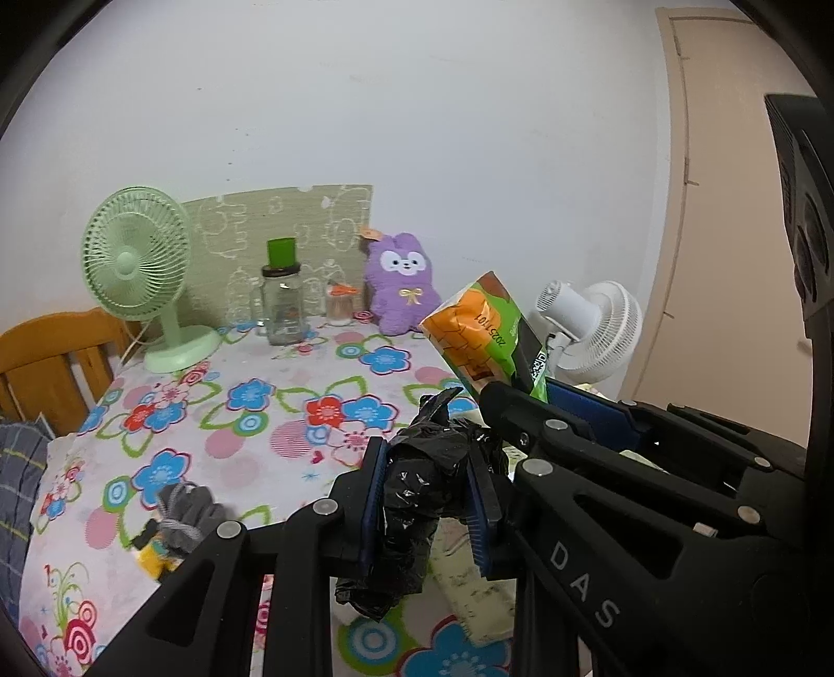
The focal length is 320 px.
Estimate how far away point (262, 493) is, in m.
0.274
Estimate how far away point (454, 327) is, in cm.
12.3
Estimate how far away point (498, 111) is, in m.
0.581
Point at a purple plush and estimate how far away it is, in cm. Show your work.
Pixel: (397, 268)
Opposite edges: (373, 290), (431, 274)
Size in pixels = sqrt((431 - 373)^2 + (290 - 274)^2) = 60 px
Actual size ≈ 12.0 cm
Depth = focal length * actual size / size in pixels = 320 * 12.0 / 60 = 64.0 cm
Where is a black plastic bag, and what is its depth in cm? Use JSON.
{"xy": [424, 485], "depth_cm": 9.5}
